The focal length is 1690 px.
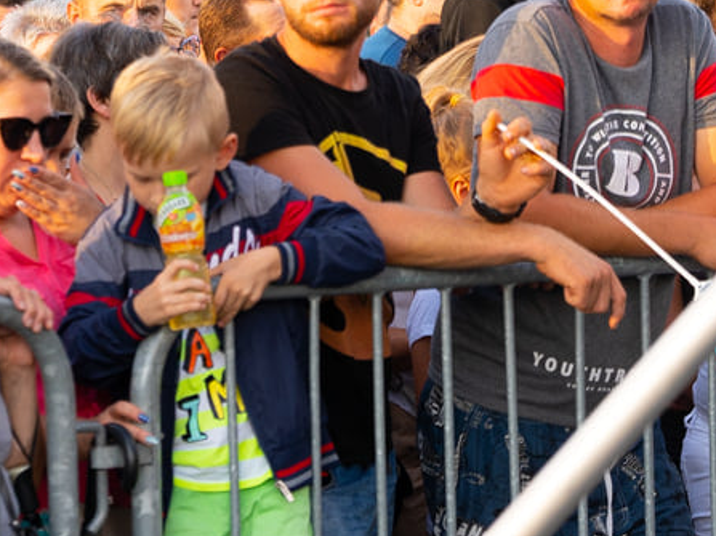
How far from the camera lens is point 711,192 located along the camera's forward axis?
4.17 m

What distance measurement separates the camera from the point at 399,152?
415 centimetres

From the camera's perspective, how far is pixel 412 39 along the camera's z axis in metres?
6.26

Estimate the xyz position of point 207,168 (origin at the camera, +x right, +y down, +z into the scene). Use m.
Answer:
(-0.33, -0.22, 3.68)

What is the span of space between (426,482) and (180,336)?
0.86 metres

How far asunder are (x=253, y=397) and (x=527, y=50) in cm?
108

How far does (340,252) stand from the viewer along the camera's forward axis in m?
3.67

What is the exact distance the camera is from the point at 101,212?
12.9 ft

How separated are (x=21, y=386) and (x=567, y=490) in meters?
1.83

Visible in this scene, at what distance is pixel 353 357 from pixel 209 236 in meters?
0.49

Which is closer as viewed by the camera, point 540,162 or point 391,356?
point 540,162

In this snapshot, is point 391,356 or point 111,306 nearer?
point 111,306

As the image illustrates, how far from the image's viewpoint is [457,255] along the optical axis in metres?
3.87

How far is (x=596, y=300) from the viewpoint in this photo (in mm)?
3948

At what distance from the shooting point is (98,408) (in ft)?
12.6

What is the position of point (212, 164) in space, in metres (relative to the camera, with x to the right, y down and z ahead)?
(-0.32, -0.23, 3.69)

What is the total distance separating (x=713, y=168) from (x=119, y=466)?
1.66m

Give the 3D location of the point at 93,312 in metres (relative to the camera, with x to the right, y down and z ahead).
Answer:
(-0.57, 0.10, 3.61)

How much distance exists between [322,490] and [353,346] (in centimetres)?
35

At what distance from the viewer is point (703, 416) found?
14.5 ft

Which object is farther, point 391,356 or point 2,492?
point 391,356
